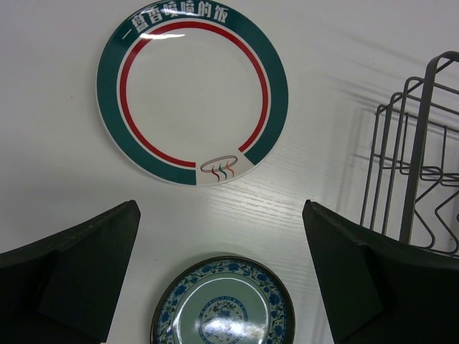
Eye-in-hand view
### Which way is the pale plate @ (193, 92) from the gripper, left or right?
Left

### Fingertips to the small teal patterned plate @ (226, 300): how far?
19.0cm

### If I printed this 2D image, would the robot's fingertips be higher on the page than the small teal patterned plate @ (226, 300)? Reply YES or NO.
YES

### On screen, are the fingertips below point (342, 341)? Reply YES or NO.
NO

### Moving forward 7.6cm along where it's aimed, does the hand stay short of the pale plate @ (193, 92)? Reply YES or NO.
YES

